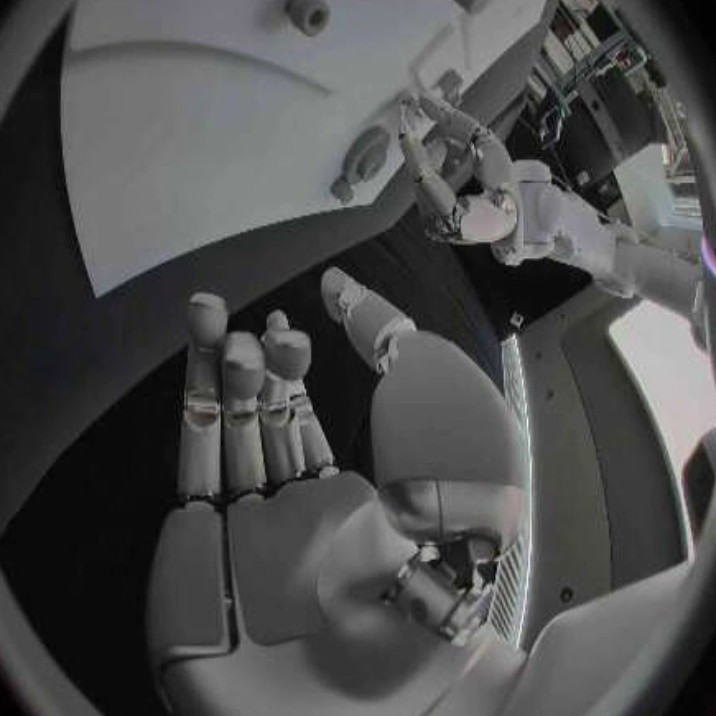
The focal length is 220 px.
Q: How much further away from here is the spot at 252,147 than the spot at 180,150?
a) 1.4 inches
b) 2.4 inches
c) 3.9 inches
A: a)
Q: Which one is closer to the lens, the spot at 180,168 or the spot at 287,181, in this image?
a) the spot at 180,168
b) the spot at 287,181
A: a)
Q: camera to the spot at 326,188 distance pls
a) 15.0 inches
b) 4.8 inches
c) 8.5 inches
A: c)
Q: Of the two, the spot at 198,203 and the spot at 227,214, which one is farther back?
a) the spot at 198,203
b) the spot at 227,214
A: b)
